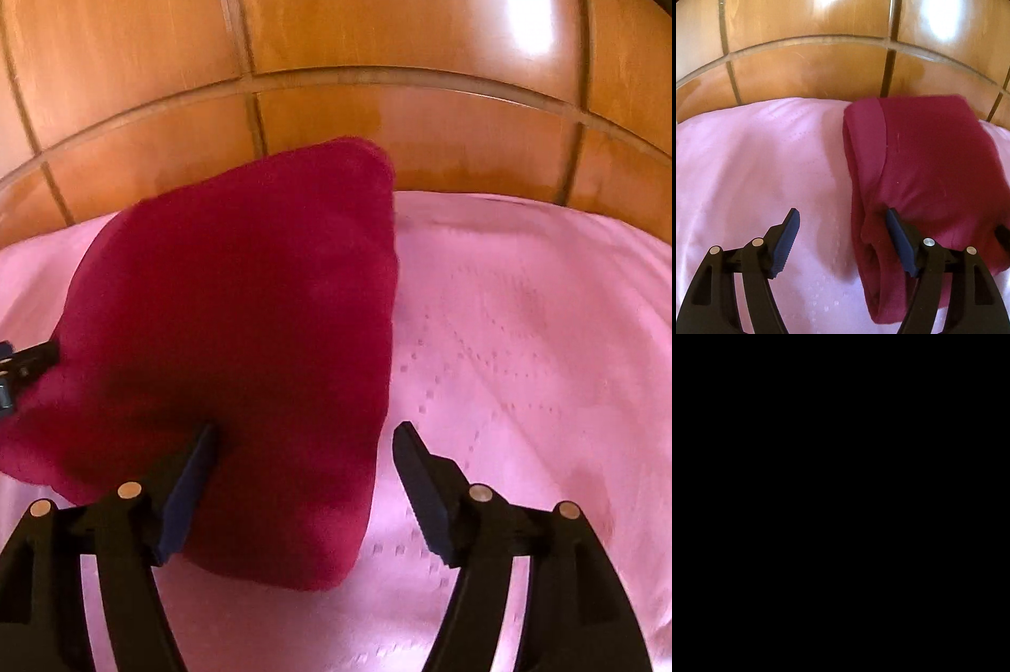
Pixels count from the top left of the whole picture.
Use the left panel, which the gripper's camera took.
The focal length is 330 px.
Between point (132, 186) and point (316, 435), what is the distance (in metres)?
0.479

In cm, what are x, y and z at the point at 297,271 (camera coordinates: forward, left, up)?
(13.1, 1.5, 2.6)

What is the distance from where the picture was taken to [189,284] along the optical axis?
0.132 meters

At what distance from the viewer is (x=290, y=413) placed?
110mm

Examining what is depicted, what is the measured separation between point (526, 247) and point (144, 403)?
0.244 metres

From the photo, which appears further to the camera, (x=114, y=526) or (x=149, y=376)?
(x=149, y=376)

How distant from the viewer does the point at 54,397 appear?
0.113 m

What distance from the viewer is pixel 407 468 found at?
0.095m

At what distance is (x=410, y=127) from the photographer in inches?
12.43

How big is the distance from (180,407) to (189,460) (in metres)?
0.037

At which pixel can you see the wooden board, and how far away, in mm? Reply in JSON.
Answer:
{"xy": [409, 120], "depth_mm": 310}

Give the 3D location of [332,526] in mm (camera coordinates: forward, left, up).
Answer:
(92, 0, -60)

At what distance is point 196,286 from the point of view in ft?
0.430

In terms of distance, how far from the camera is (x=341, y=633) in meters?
0.078

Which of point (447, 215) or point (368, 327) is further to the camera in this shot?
point (447, 215)

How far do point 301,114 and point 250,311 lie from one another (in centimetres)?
30.9

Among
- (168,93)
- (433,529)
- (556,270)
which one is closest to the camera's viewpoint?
(433,529)

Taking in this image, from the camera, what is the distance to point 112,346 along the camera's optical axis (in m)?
0.122
